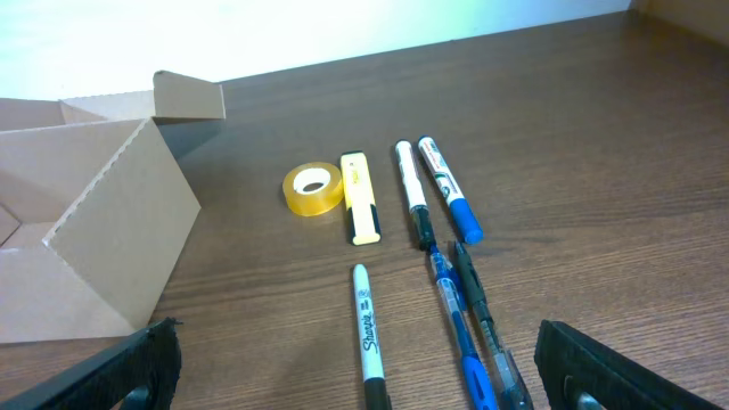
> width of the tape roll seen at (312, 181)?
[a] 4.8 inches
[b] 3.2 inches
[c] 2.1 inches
c
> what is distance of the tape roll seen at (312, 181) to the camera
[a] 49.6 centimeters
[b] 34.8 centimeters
b
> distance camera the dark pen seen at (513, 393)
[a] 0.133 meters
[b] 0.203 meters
b
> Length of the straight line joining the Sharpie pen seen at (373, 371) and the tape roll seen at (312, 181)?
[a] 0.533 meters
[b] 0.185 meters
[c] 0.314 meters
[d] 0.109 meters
b
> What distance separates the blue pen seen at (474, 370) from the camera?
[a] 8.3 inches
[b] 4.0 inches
a
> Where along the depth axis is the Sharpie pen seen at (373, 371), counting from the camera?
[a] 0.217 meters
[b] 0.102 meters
a
